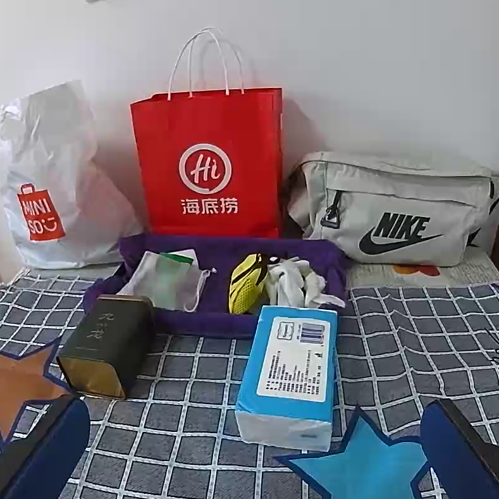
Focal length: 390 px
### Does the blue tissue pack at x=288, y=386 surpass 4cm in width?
Yep

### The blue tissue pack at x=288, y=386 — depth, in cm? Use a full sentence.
Seen from the camera, the blue tissue pack at x=288, y=386 lies at a depth of 35.8cm.

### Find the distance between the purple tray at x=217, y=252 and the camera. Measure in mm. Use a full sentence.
The purple tray at x=217, y=252 is at a depth of 651mm.

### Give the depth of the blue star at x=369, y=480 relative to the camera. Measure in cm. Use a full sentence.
In camera coordinates, the blue star at x=369, y=480 has a depth of 32.0cm.

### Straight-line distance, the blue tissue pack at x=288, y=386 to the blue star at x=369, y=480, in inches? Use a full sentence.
Measured point to point, the blue tissue pack at x=288, y=386 and the blue star at x=369, y=480 are 4.7in apart.

